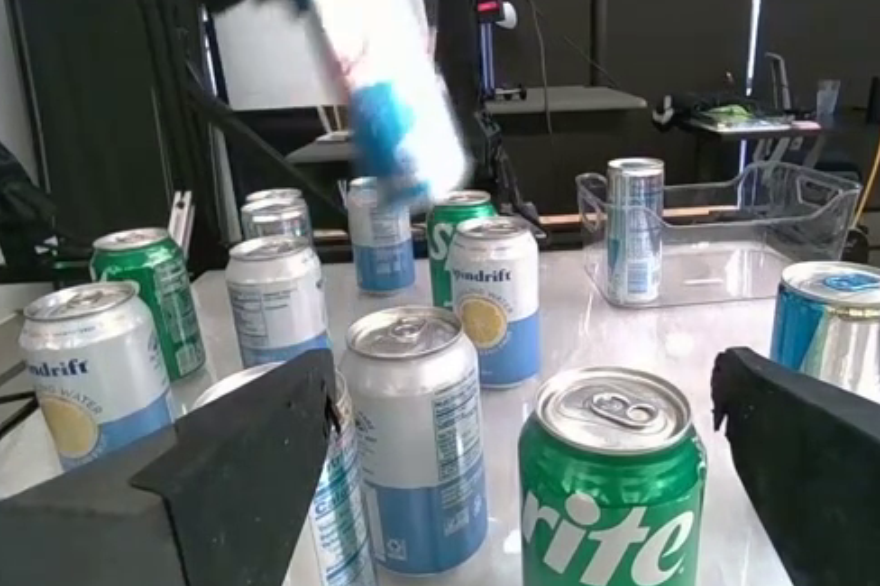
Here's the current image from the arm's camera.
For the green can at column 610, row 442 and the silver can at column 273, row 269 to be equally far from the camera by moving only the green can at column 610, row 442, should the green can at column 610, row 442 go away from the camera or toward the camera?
away from the camera
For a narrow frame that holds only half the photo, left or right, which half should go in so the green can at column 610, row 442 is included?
right
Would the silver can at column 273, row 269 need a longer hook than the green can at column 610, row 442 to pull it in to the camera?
yes
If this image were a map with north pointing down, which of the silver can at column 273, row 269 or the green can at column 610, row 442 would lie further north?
the green can
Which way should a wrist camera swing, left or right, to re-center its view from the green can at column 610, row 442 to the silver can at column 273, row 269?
left
